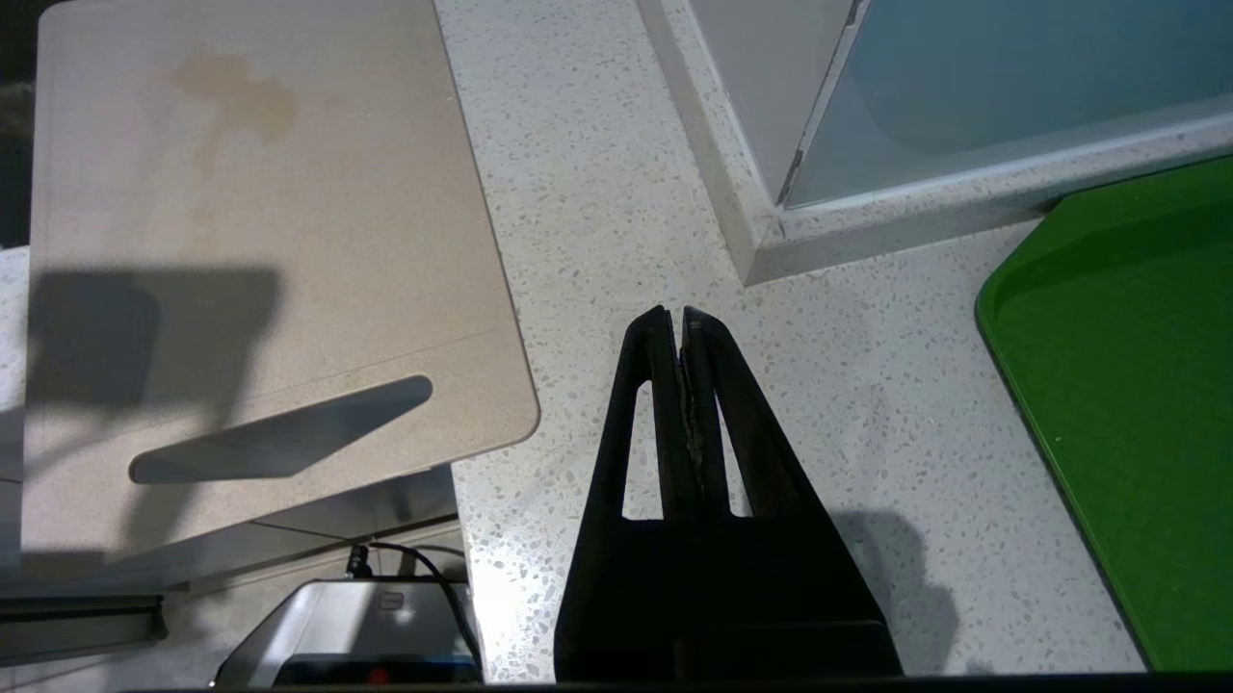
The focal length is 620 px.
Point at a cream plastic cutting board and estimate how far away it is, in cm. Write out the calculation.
Pixel: (270, 240)
Edges: (30, 282), (506, 282)
Apparent size = 506 - 30 = 476 px
Real size: about 27.0 cm
Distance from the camera = focal length * real size / apparent size = 620 * 27.0 / 476 = 35.2 cm
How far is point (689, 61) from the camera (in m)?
0.341
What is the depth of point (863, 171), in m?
0.287
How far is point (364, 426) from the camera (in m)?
0.323
